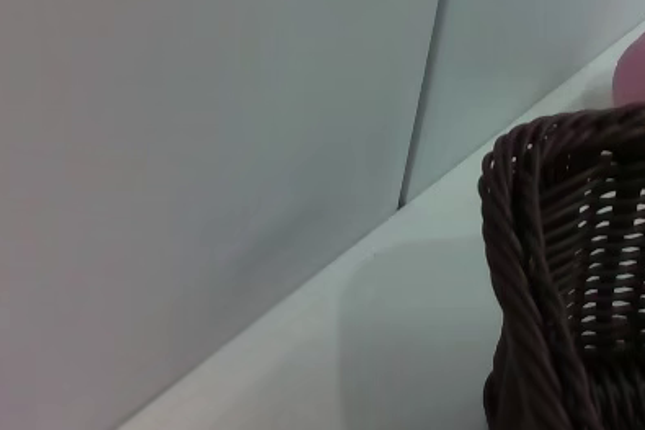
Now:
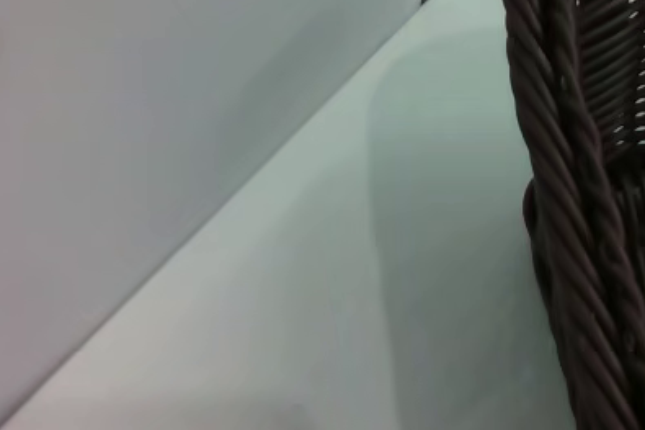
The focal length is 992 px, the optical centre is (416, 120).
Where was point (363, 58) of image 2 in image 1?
[343, 248]
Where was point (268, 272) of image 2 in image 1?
out of view
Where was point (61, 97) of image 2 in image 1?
[103, 215]
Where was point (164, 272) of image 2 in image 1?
[135, 423]
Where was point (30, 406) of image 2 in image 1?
out of view
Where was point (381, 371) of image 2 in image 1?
out of view
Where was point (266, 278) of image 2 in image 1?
out of view
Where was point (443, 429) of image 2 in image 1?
out of view
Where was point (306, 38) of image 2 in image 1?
[301, 215]
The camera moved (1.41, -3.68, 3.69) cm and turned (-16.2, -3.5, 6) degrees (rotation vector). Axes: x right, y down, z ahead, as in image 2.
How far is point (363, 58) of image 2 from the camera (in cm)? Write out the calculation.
Same point in image 1: (343, 248)
Lens distortion: small
Without the rotation = (343, 248) rotated by (16.2, 3.5, -6) degrees = (403, -30)
Shift in y = -30 - 58 = -88 px
Pixels from centre = -30 - 120 = -150 px
Depth = (focal length * move down - pixels from centre * move ahead) / shift = (992 * (-3.68) - (-150) * 3.69) / (-88) = (-3650.56 - (-553.5)) / (-88) = -3097.06 / (-88) = 35.2 cm
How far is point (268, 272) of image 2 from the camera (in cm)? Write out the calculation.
Same point in image 1: out of view, so can't triangulate
Estimated depth ~ 31.8 cm
